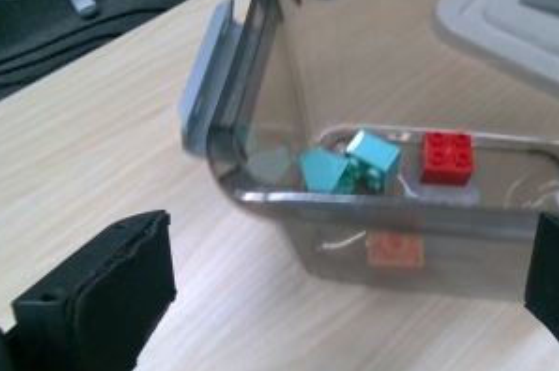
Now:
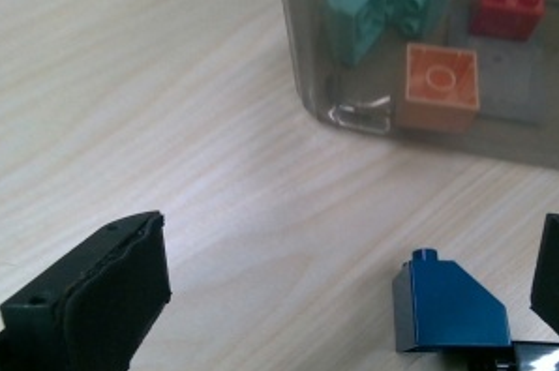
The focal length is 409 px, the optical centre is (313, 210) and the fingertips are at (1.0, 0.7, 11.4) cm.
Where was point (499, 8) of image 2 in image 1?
[439, 170]
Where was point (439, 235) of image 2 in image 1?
[406, 359]
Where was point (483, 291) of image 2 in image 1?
out of view
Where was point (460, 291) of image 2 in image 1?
out of view
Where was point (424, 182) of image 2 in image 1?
[393, 314]
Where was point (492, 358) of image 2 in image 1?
out of view
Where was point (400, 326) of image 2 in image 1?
out of view
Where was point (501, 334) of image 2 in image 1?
out of view
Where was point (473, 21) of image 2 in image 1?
[422, 175]
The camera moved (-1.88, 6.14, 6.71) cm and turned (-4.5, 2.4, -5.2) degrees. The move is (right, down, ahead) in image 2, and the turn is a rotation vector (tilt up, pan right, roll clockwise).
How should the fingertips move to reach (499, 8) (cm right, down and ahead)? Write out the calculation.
Same point in image 1: (439, 170)
Lens distortion: small
Corrected for the turn = (439, 170) rotated by (4.5, -2.4, 5.2) degrees = (426, 149)
Shift in y = 149 - 8 = 141 px
Pixels from centre = 149 - 210 = -61 px
Depth = (focal length * move down - pixels from centre * move ahead) / shift = (409 * 6.14 - (-61) * 6.71) / 141 = (2511.26 - (-409.31)) / 141 = 2920.57 / 141 = 20.7 cm
Right of the camera: about 9.6 cm
Down from the camera: about -10.4 cm
Offset = (right, down, depth) - fingertips = (9.6, -10.4, 20.7) - (1.0, 0.7, 11.4) = (8.6, -11.1, 9.3) cm
If I closed now, would that point be between the fingertips? no
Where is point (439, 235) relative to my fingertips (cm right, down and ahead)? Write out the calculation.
Same point in image 1: (406, 359)
Lens distortion: small
Corrected for the turn = (406, 359) rotated by (4.5, -2.4, 5.2) degrees = (374, 329)
Shift in y = 329 - 235 = 94 px
Pixels from centre = 329 - 210 = 119 px
Depth = (focal length * move down - pixels from centre * move ahead) / shift = (409 * 6.14 - 119 * 6.71) / 94 = (2511.26 - 798.49) / 94 = 1712.77 / 94 = 18.2 cm
Right of the camera = (x - centre x) * depth / focal length = (439 - 313) * 18.2 / 409 = 5.6 cm
Down from the camera = (y - centre y) * depth / focal length = (235 - 210) * 18.2 / 409 = 1.1 cm
Offset = (right, down, depth) - fingertips = (5.6, 1.1, 18.2) - (1.0, 0.7, 11.4) = (4.6, 0.4, 6.8) cm
If I closed now, would that point be between the fingertips? no
